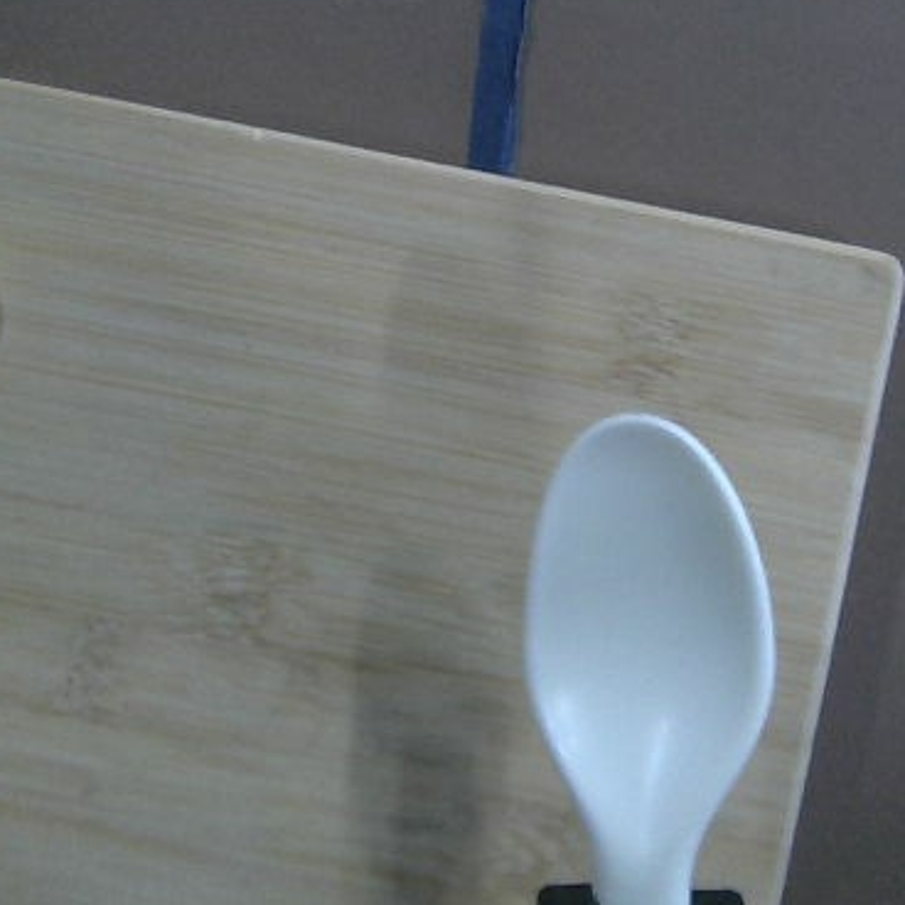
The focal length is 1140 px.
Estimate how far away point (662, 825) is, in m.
0.146
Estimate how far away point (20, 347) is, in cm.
20.4
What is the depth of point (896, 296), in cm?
20.6
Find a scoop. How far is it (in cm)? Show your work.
Pixel: (650, 620)
Endpoints: (527, 671), (773, 671)
Size in the image = 773 − 527 = 246 px
Actual size ≈ 3.4 cm
Distance from the camera = focal length × actual size ÷ size in the image = 1140 × 3.4 ÷ 246 = 15.8 cm
